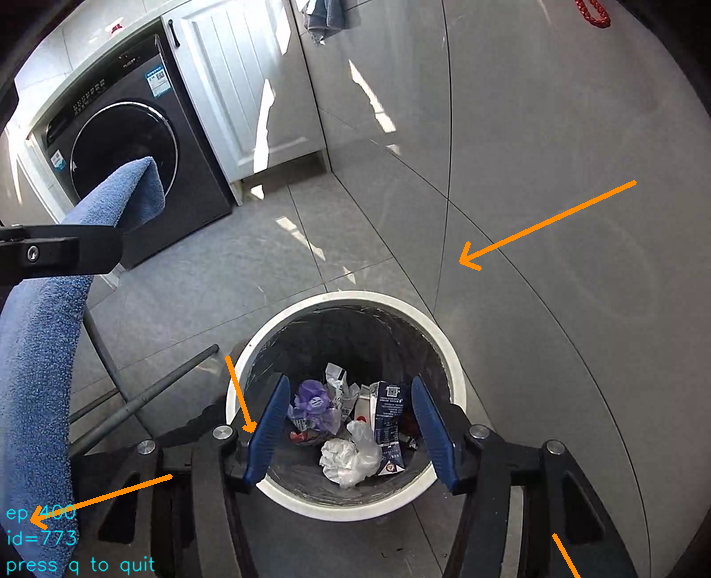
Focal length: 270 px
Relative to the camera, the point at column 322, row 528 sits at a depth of 15.7 in.
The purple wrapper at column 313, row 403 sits 12.3 in from the camera.
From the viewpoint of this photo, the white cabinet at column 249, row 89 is 25.3 in away.
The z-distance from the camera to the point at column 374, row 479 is 13.0 in.
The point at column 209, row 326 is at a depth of 26.8 in.
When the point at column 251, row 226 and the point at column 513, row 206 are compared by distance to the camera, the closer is the point at column 513, row 206.
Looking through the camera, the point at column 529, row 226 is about 8.3 in away.
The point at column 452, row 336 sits 20.3 in from the camera.
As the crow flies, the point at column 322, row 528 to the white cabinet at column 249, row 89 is 47.6 in.
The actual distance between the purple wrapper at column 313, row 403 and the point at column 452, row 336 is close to 12.7 in.
